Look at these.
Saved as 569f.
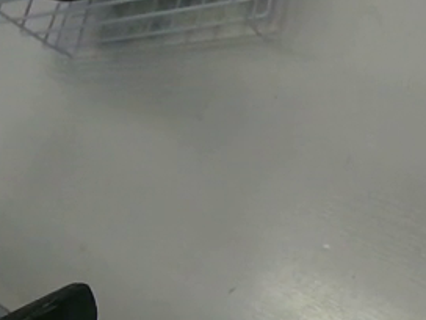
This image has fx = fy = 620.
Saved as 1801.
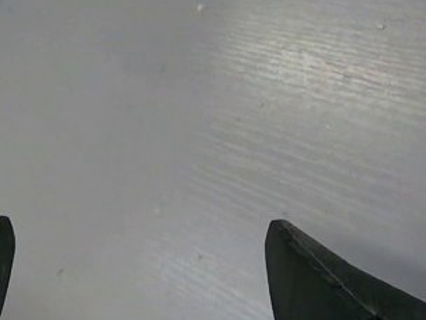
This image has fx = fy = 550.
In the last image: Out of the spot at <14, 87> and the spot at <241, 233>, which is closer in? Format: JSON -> {"value": "spot at <241, 233>"}
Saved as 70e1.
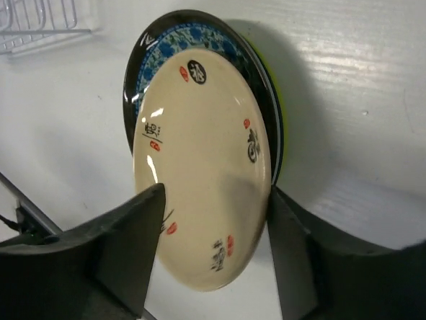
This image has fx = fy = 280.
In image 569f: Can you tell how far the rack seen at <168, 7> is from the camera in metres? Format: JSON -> {"value_m": 0.677}
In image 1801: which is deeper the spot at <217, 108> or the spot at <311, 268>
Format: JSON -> {"value": "spot at <217, 108>"}
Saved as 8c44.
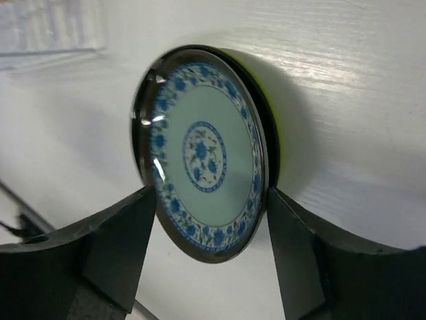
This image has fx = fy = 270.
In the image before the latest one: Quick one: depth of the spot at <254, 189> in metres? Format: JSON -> {"value_m": 0.149}
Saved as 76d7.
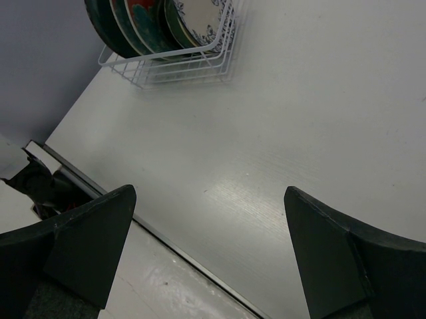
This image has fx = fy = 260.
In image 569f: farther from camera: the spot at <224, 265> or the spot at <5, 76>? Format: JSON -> {"value": "spot at <5, 76>"}
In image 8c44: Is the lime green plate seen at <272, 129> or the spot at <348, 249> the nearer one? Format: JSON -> {"value": "spot at <348, 249>"}
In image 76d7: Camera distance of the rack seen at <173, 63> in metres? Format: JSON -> {"value_m": 0.603}
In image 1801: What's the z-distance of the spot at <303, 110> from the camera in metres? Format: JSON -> {"value_m": 0.254}
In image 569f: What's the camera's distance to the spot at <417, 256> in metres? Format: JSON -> {"value_m": 0.426}
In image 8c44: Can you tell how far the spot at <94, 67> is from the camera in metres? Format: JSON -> {"value_m": 0.300}
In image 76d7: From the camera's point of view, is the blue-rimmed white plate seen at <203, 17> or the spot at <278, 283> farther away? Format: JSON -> {"value": "blue-rimmed white plate seen at <203, 17>"}
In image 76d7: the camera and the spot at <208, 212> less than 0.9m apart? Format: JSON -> {"value": true}
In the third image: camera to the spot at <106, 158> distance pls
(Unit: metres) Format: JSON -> {"value_m": 0.328}
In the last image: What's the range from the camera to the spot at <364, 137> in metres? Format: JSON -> {"value_m": 0.409}
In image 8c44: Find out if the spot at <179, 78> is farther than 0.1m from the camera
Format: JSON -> {"value": true}
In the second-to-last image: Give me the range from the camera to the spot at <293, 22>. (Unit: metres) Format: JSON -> {"value_m": 0.165}
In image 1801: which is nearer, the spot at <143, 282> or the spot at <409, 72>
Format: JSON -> {"value": "spot at <409, 72>"}
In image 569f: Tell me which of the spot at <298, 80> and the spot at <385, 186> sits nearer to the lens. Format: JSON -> {"value": "spot at <385, 186>"}
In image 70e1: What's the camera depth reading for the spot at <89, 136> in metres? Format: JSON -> {"value_m": 0.344}
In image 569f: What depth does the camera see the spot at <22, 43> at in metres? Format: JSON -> {"value_m": 0.771}
